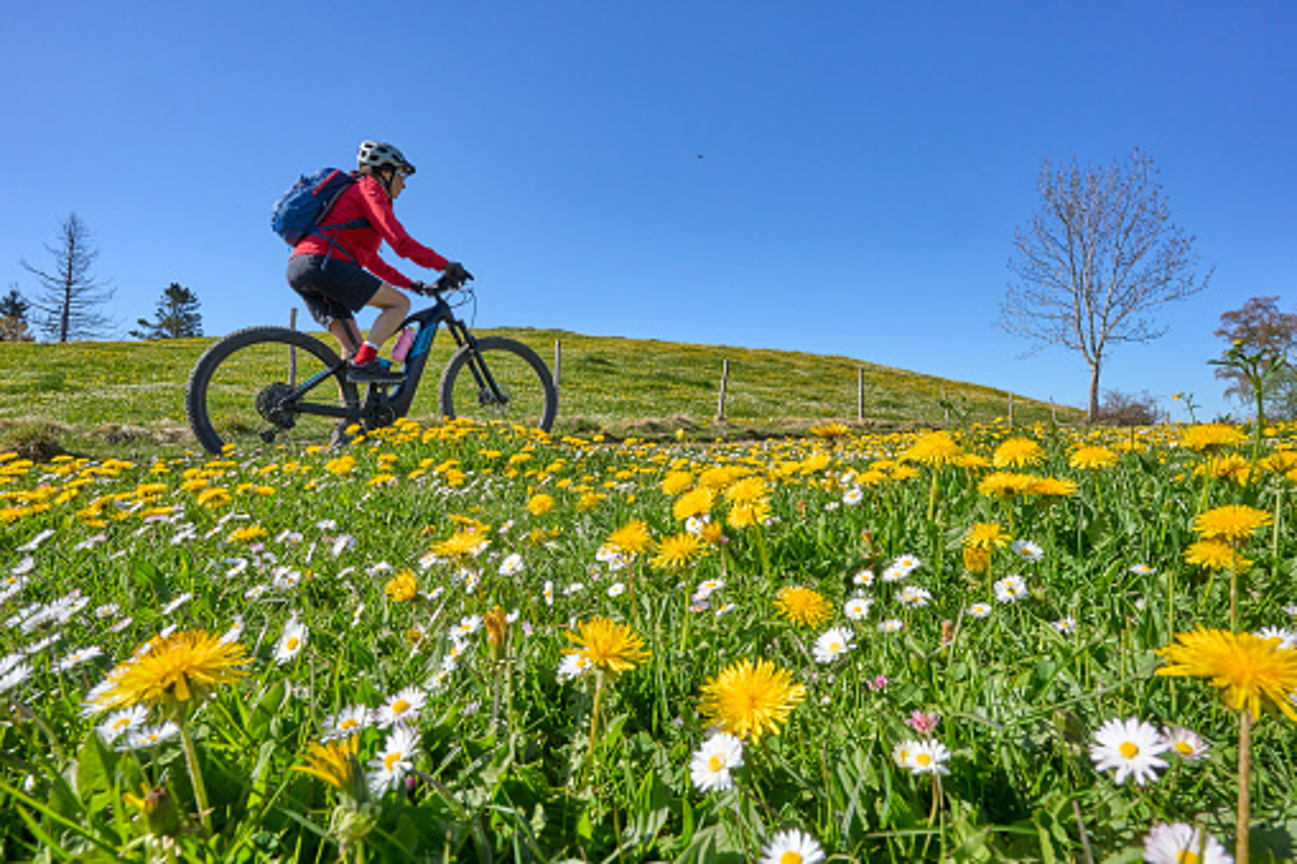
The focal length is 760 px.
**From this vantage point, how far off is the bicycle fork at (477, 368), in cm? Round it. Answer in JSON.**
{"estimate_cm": 432}

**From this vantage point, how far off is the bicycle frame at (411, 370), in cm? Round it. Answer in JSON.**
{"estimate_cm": 384}

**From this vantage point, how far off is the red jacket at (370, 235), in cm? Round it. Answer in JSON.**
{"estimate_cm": 355}

